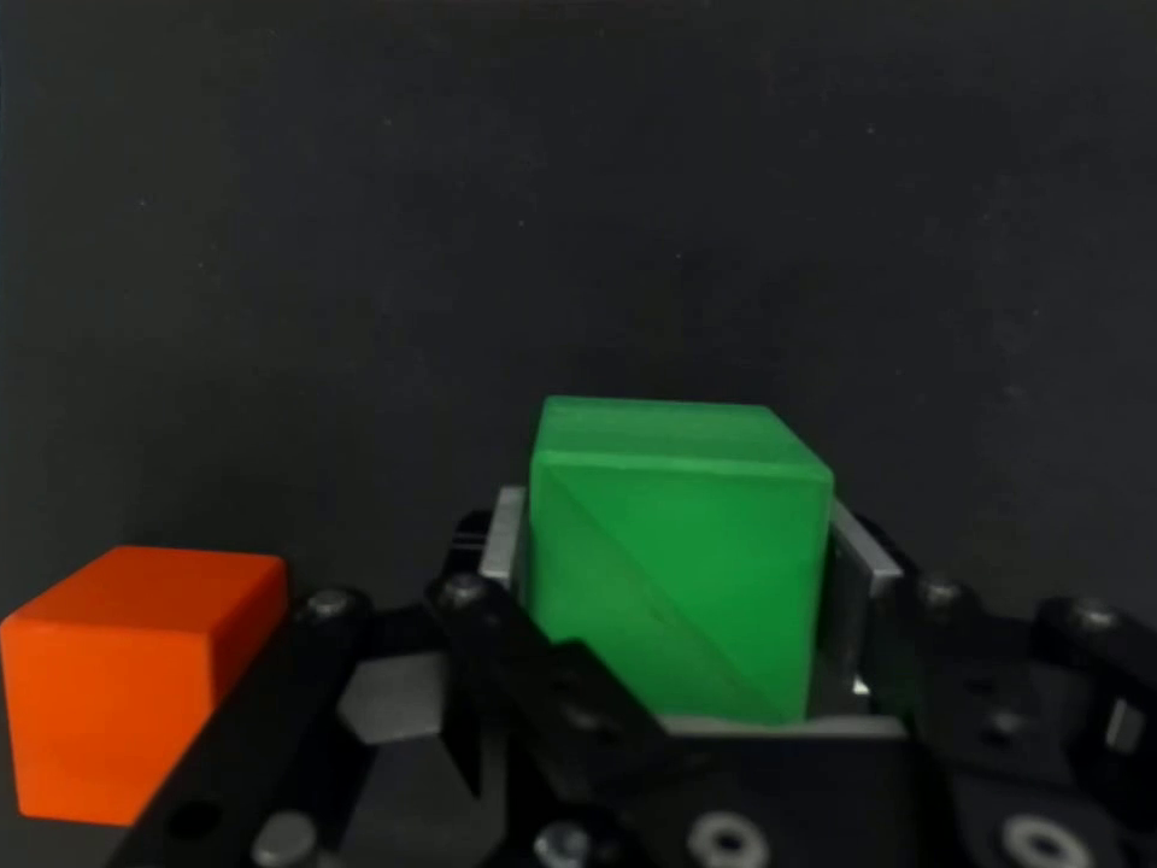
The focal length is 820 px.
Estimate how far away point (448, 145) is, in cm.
19.9
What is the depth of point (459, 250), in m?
0.204
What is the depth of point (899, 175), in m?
0.190
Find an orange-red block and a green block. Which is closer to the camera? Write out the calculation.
Orange-red block: pixel (131, 643), depth ≈ 17.8 cm
Green block: pixel (679, 486), depth ≈ 13.9 cm
Compare the depths: 13.9 < 17.8
Closer: green block
